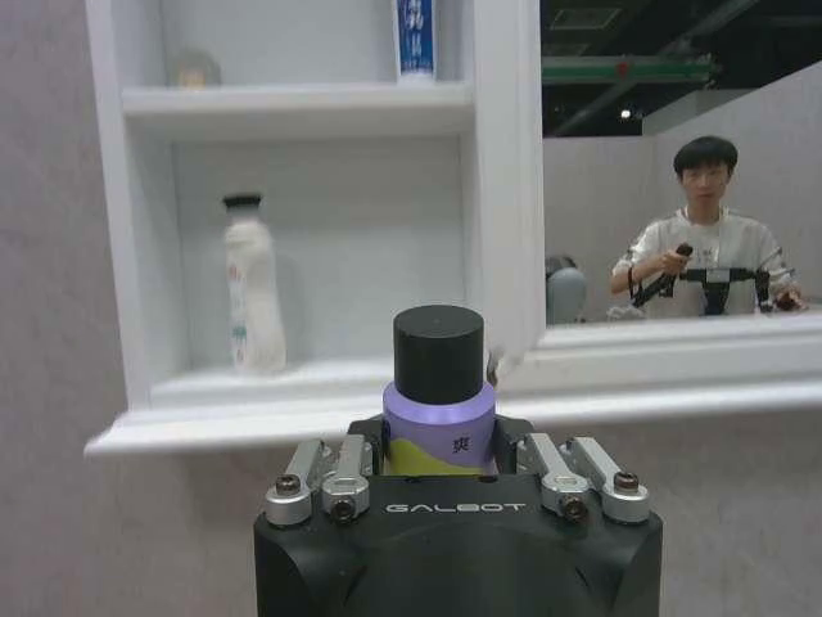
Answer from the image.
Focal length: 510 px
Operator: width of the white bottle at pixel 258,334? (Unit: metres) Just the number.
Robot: 0.04
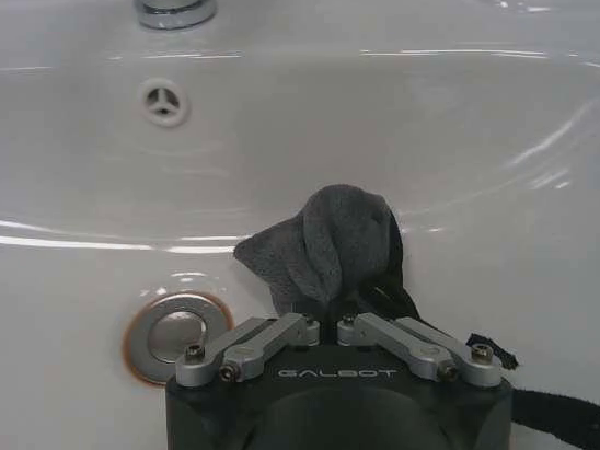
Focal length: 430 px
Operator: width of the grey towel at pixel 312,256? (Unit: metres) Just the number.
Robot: 0.05
